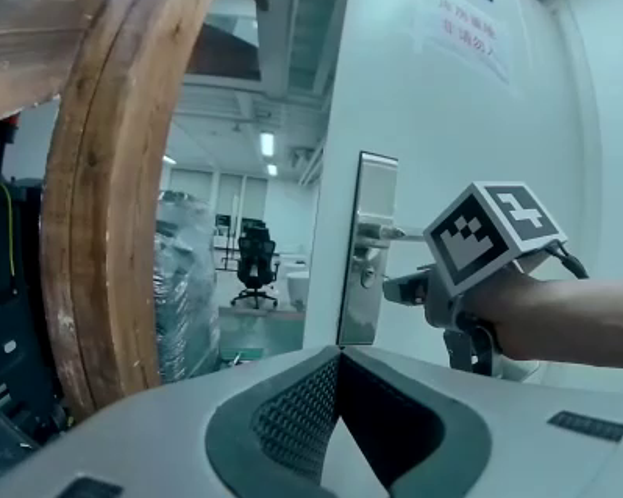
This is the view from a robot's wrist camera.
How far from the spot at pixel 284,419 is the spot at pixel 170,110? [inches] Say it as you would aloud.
Twenty inches
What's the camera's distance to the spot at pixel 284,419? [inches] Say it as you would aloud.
Three inches
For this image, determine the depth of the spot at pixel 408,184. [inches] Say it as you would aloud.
Fifteen inches
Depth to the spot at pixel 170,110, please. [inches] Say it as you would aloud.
Fifteen inches
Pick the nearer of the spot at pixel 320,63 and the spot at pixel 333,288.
The spot at pixel 333,288
